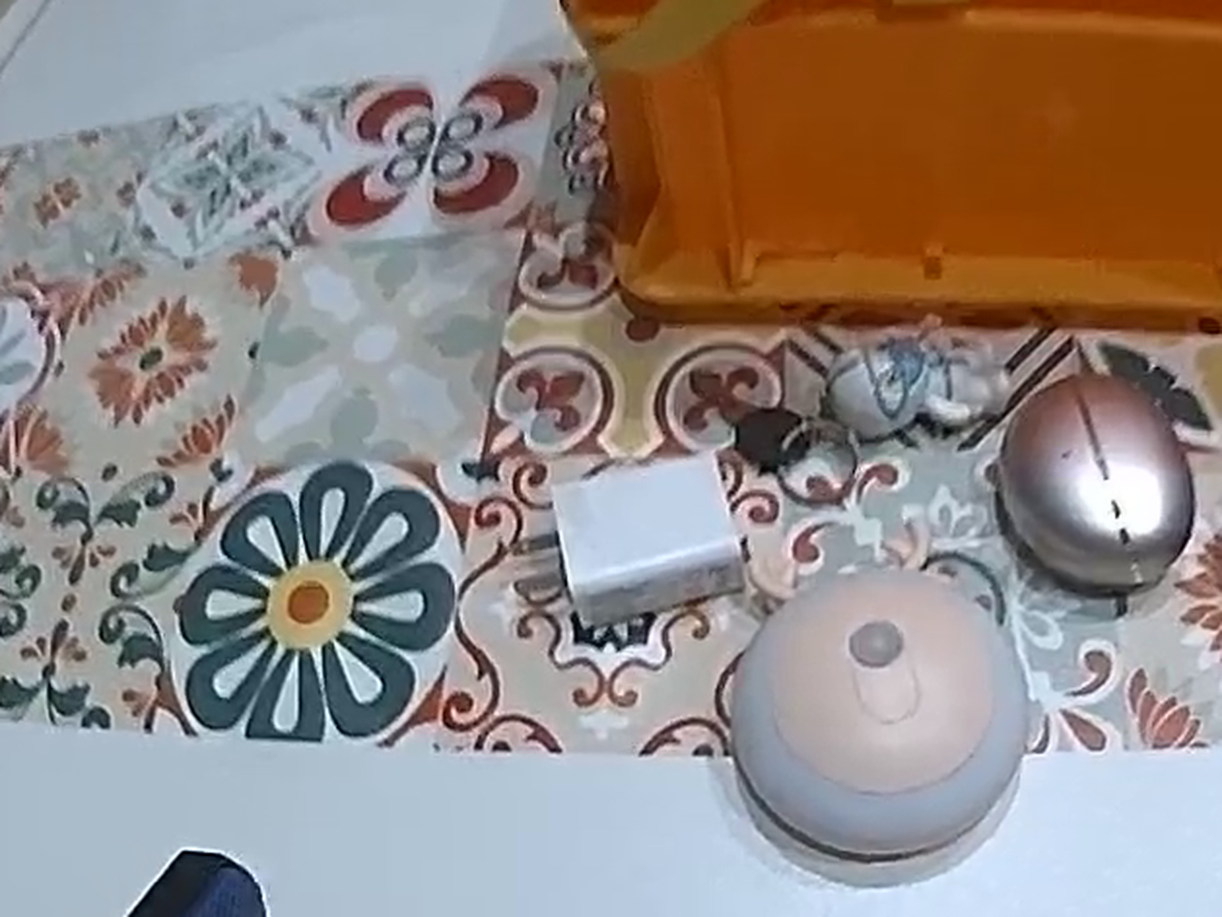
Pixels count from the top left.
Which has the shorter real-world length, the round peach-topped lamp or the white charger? white charger
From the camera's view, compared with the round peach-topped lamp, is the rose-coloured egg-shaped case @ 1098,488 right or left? right
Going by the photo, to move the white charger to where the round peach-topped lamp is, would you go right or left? right
